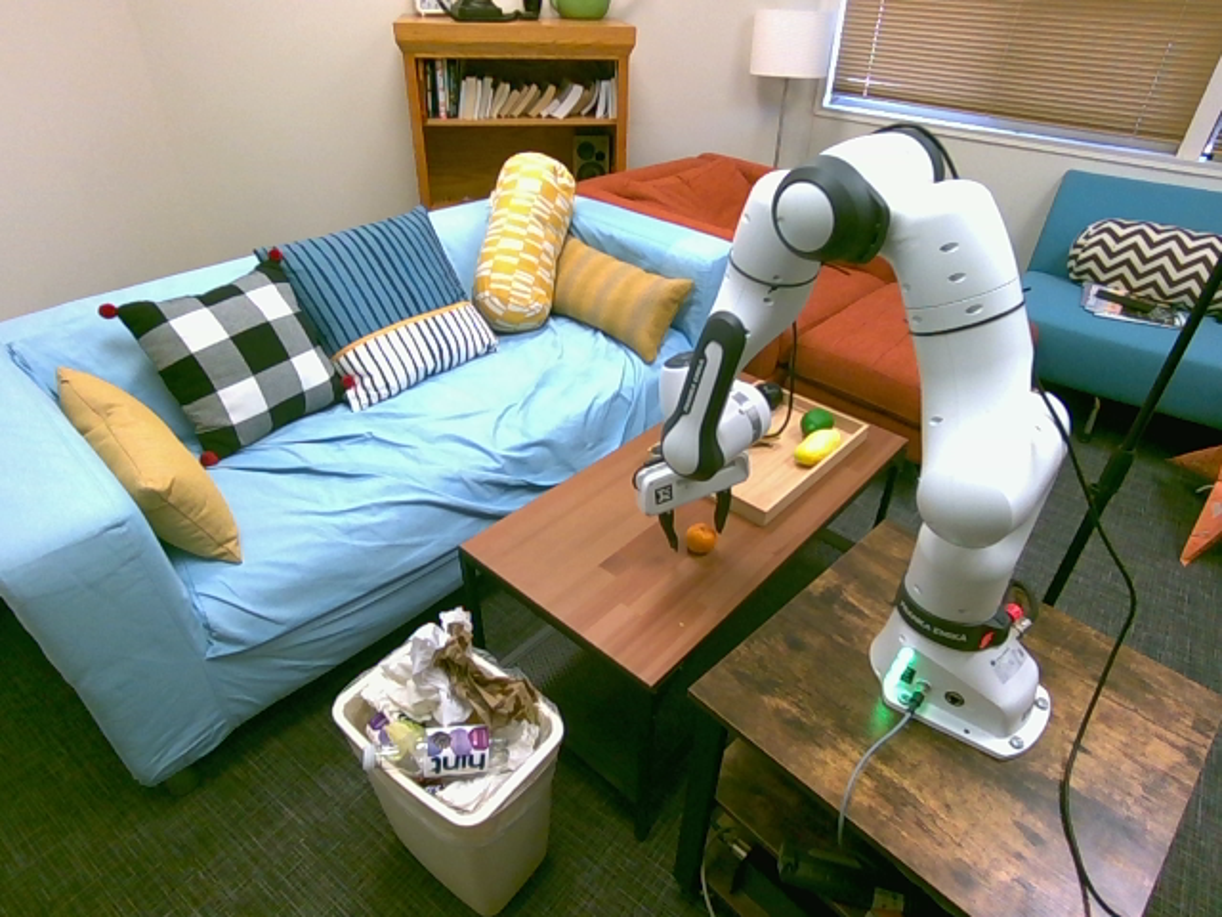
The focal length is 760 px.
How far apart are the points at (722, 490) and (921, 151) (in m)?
0.629
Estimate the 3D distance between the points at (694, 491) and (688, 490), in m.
0.013
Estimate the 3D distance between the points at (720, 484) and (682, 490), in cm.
7.2
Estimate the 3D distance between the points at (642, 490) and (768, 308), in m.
0.389
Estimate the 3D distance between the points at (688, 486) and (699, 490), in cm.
2.5
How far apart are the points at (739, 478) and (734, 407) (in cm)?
23.3
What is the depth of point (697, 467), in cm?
103.0
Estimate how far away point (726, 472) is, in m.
1.244
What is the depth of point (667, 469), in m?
1.199
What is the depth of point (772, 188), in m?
0.853
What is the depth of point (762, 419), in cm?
108.2
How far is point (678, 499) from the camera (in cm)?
122.8
